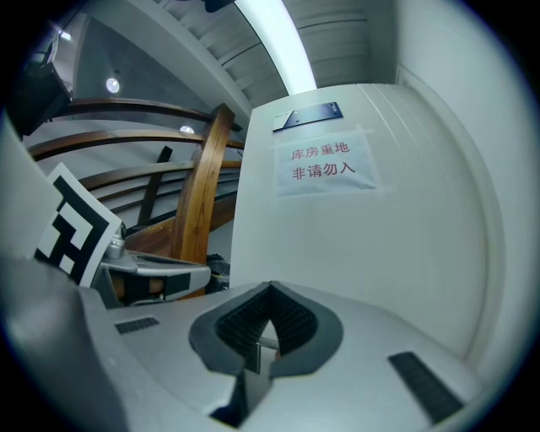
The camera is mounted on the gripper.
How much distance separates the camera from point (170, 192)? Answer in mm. 1556 millimeters
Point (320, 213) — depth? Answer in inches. 12.6 inches
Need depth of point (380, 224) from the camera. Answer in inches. 10.0 inches
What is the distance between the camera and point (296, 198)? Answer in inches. 14.0 inches
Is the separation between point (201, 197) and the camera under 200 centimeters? yes
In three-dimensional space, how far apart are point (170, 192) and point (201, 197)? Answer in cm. 145.7 centimeters
